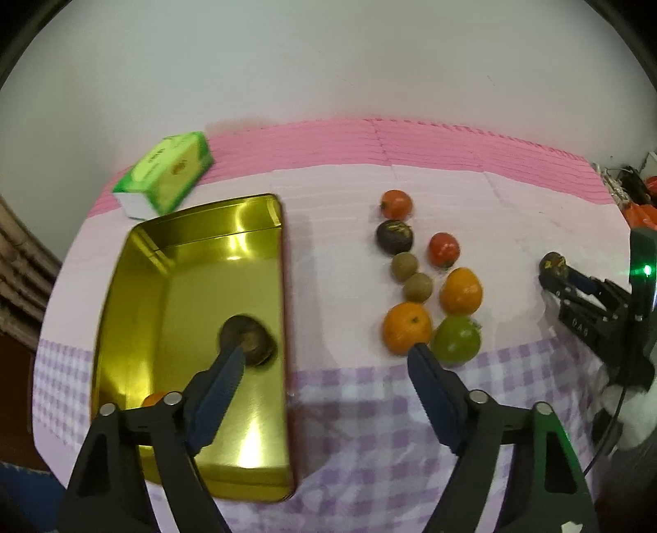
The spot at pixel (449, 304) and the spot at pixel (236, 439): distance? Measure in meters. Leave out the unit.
0.199
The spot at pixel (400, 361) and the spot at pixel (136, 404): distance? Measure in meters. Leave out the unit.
0.239
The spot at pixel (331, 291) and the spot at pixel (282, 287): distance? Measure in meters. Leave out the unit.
0.060
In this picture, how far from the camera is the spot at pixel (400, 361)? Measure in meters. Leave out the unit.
0.182
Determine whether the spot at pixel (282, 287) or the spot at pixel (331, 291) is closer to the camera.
spot at pixel (282, 287)
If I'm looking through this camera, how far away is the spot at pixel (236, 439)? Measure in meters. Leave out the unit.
0.155
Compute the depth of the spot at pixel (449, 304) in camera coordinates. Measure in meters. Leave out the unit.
0.189
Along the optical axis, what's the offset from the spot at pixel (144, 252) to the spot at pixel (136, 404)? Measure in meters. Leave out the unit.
-0.068
